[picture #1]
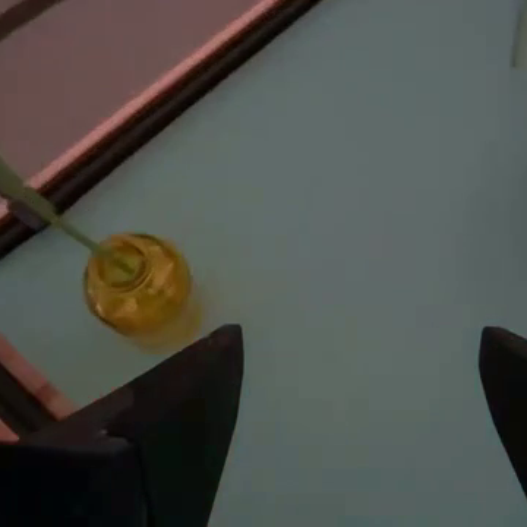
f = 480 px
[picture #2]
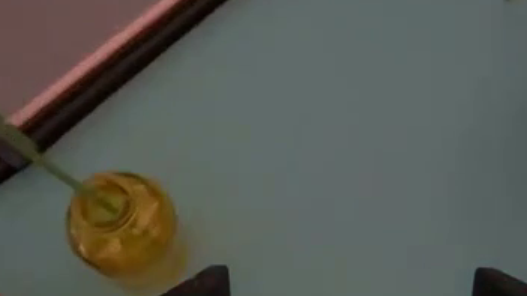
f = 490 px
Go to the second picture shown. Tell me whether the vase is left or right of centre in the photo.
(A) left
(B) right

A

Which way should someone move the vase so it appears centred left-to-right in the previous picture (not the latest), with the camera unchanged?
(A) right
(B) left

A

